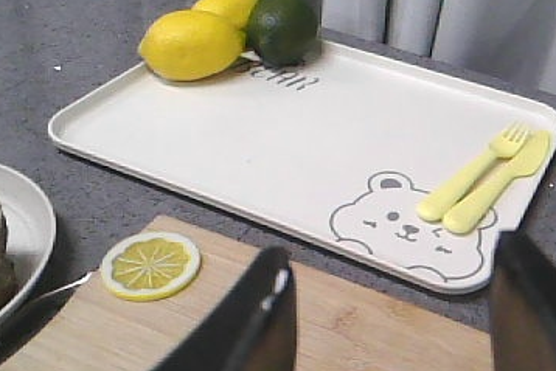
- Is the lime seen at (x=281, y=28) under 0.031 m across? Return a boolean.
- False
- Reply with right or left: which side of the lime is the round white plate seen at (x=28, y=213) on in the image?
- Left
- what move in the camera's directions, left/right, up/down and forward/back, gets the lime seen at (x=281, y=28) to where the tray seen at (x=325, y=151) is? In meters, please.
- 0.046 m to the right, 0.106 m down, 0.079 m back
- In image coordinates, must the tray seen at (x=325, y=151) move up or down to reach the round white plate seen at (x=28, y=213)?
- Down
